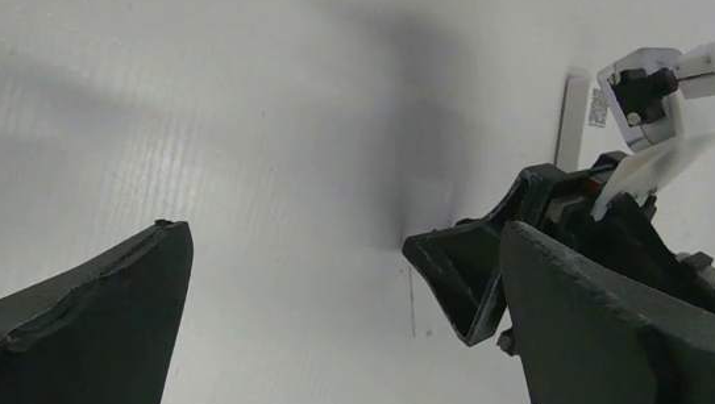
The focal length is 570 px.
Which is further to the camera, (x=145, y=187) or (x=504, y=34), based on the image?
(x=504, y=34)

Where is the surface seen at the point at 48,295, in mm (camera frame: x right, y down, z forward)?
(-51, 15, 94)

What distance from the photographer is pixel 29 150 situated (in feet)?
0.740

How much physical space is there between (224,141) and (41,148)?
8.0 centimetres

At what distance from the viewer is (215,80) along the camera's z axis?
26.8 cm

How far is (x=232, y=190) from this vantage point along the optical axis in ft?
0.930

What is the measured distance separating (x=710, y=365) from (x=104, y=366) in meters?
0.091

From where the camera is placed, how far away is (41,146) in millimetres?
228

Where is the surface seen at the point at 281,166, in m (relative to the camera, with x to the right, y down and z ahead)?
(-0.040, -0.019, 0.298)

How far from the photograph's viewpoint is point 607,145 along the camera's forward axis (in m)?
0.486

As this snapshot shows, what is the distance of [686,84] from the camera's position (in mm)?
236

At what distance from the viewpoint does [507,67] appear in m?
0.394

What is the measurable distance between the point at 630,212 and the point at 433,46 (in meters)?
0.156

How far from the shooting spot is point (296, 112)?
298 millimetres

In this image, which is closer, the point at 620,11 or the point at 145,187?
the point at 145,187

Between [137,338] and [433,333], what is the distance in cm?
30.0

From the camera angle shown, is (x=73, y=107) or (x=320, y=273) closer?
(x=73, y=107)
